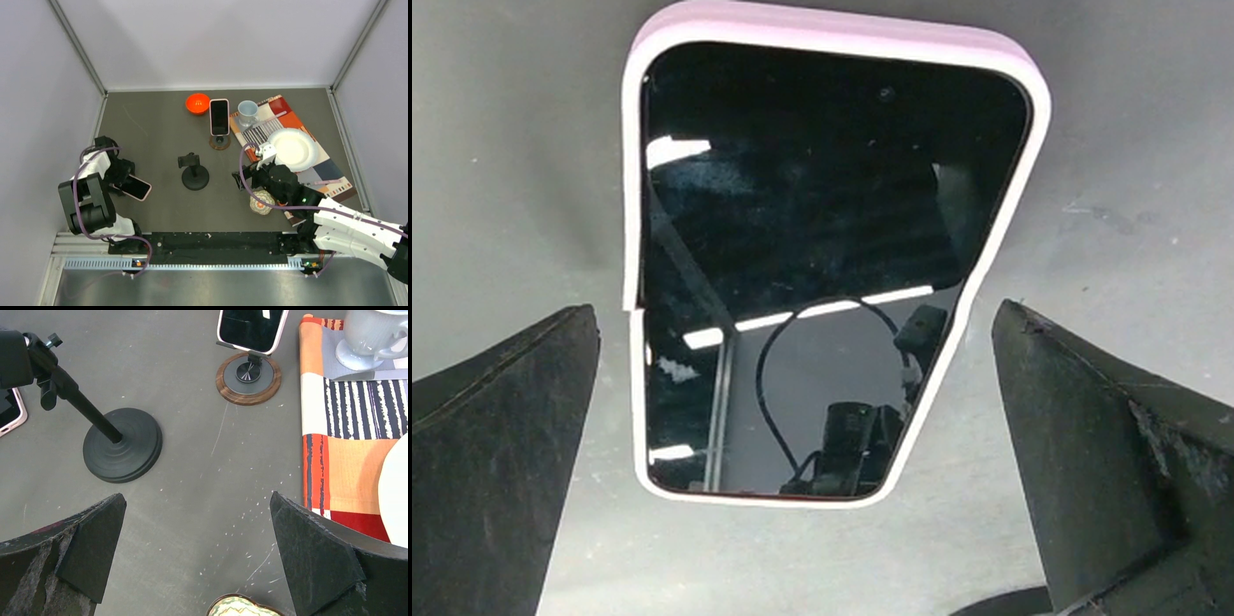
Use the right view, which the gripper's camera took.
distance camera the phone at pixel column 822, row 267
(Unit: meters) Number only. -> 0.147
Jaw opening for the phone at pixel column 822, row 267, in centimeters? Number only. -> 7.7
